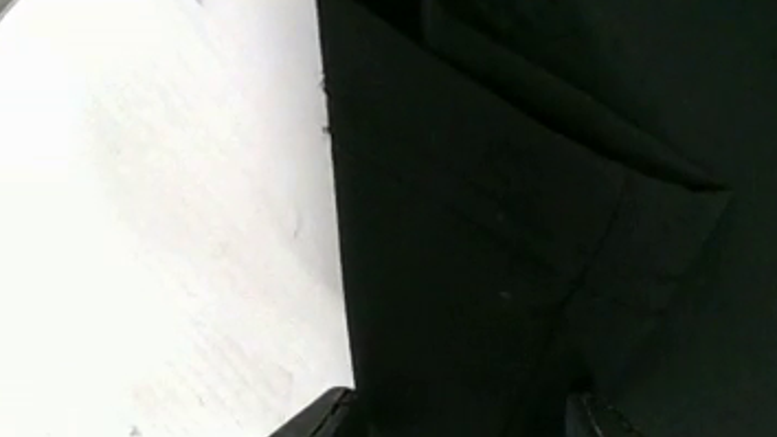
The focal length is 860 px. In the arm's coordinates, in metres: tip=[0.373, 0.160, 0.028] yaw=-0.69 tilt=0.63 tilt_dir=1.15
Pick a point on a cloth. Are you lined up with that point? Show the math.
Cloth: at (512, 279)
Where the gripper would land if it went straight down: (466, 398)
Error right in the picture ≈ 0.009 m
Error up in the picture ≈ 0.023 m
Picture right, in the arm's axes = (cos(yaw), sin(yaw)) = (cos(-0.69), sin(-0.69)) = (0.771, -0.637)
Picture up, in the arm's axes = (-sin(yaw), cos(yaw)) = (0.637, 0.771)
Move = error right × picture right + error up × picture up = 0.009 × (0.771, -0.637) + 0.023 × (0.637, 0.771) = (0.022, 0.012) m
Goal = tip + move = (0.373, 0.160) + (0.022, 0.012) = (0.395, 0.172) m
Distance to move = √(0.022² + 0.012²) = 0.025 m
Lined up (within 0.02 m)? 0.025 ≥ 0.02, so no
